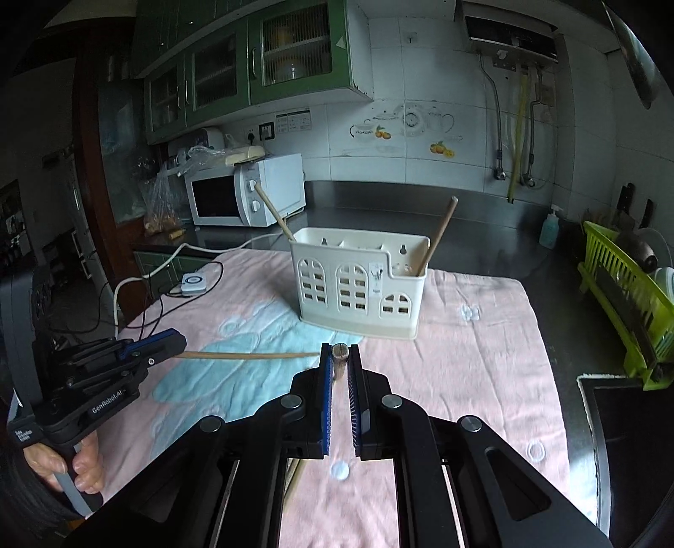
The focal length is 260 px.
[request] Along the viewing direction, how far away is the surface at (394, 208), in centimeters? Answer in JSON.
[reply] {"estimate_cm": 104.1}
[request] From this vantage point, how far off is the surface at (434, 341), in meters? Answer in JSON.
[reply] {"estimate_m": 0.371}
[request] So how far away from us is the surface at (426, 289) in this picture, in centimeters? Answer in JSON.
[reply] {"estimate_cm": 49.1}
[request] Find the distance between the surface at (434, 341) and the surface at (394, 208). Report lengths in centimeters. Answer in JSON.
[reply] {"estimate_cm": 79.2}
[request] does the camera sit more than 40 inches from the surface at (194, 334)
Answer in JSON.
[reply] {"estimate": false}
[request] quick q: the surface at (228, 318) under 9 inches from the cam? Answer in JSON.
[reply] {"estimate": false}
